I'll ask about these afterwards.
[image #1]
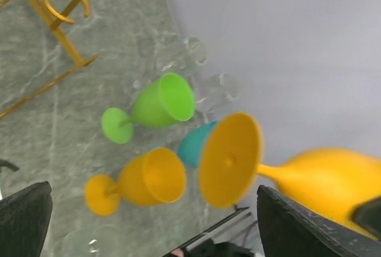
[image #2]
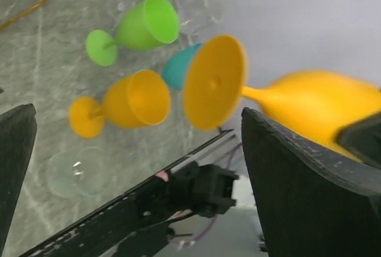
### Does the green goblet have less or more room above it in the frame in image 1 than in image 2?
more

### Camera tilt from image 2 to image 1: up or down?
up

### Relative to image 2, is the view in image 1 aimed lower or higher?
higher

